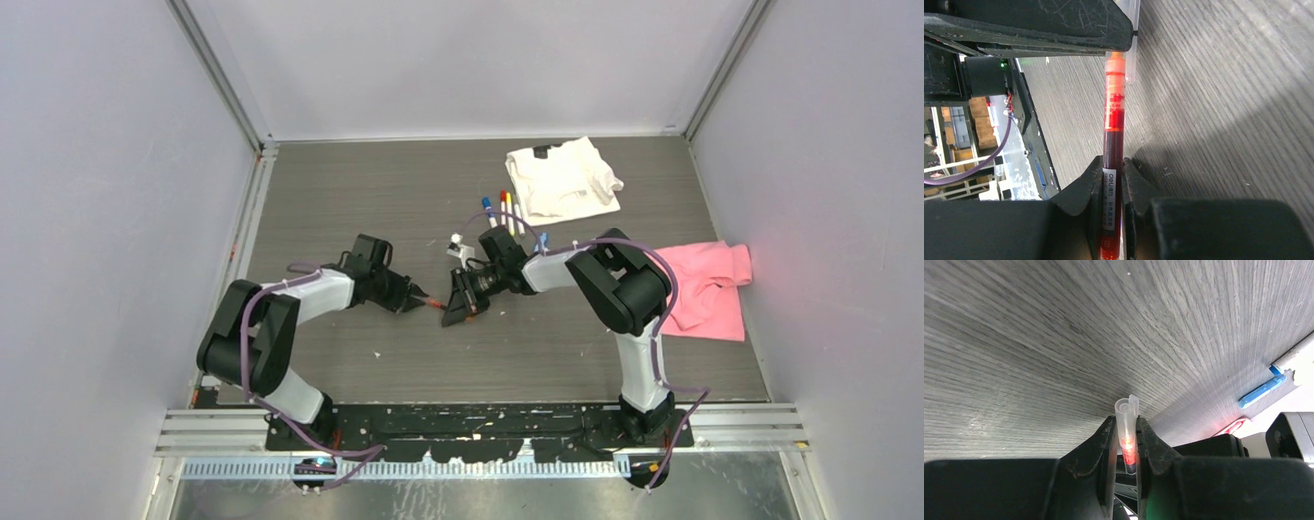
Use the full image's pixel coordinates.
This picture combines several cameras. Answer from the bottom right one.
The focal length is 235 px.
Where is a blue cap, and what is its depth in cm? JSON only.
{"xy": [1261, 391], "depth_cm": 34.2}
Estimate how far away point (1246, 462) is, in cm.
3.4
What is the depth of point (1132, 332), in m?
0.098
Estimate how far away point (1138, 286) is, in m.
0.080
